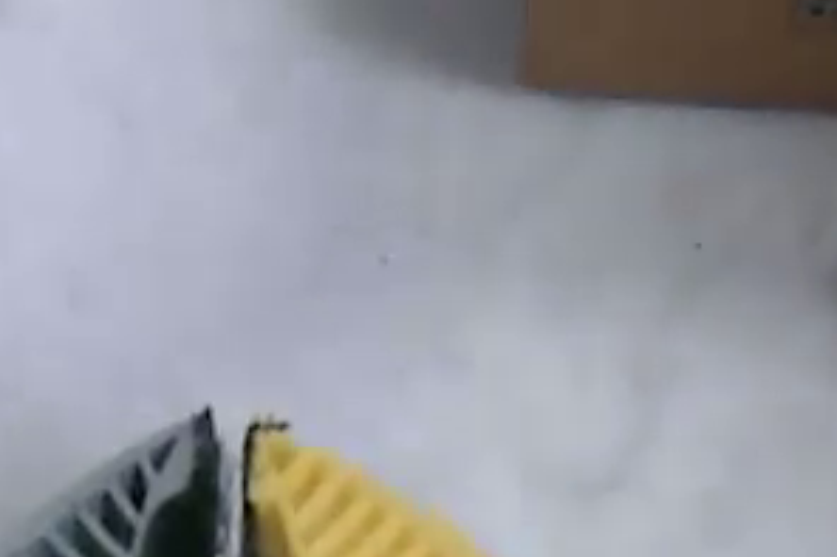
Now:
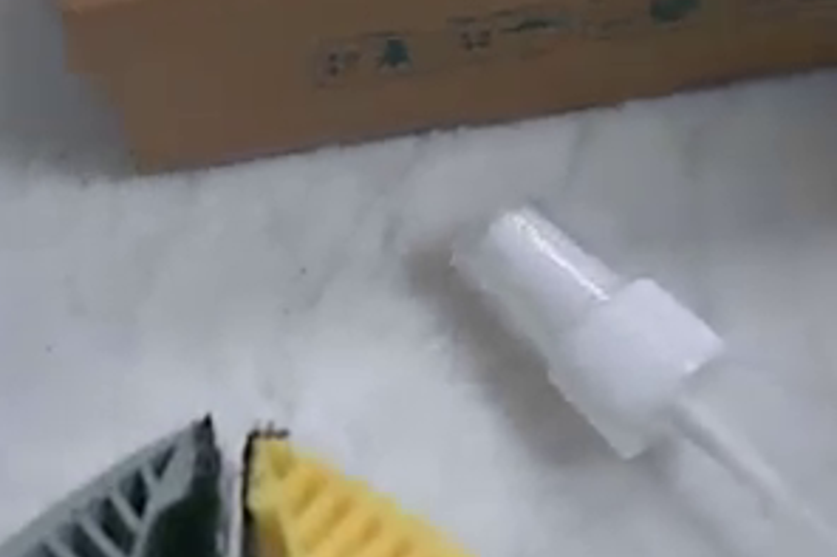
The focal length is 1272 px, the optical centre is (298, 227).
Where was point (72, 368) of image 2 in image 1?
[408, 293]
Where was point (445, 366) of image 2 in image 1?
out of view
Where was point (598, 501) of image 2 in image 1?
out of view
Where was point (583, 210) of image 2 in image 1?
out of view
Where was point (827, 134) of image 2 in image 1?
out of view
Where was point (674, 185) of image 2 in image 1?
out of view
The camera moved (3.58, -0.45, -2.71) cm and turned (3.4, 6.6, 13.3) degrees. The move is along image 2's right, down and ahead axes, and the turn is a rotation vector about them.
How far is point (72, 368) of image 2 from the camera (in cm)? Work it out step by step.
In image 1: (408, 293)
Lens distortion: small
Corrected for the turn = (408, 293) rotated by (-3.4, -6.6, -13.3) degrees = (284, 358)
Parallax in x = 284 − 72 = 212 px
Pixels from centre = 284 − 298 = -14 px
Depth = (focal length × move right − pixels from centre × move ahead) ÷ parallax = (1272 × 3.58 − (-14) × (-2.71)) ÷ 212 = (4553.76 − 37.94) ÷ 212 = 4515.82 ÷ 212 = 21.3 cm
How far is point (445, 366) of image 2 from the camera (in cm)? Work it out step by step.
In image 1: out of view, so can't triangulate
Estimated depth ≈ 20.2 cm
